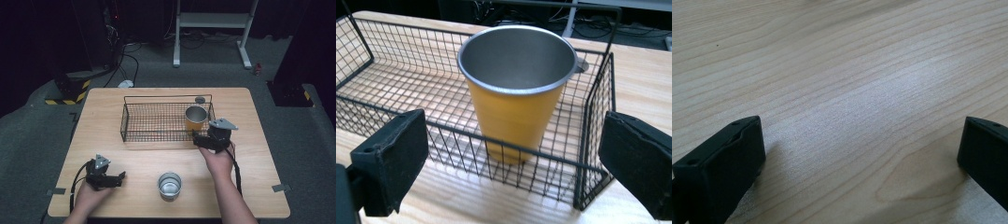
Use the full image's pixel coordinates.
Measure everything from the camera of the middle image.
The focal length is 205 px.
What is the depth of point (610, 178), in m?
0.127
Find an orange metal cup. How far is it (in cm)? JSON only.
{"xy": [515, 94], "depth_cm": 12.2}
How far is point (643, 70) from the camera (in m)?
0.308
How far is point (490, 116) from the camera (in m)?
0.149
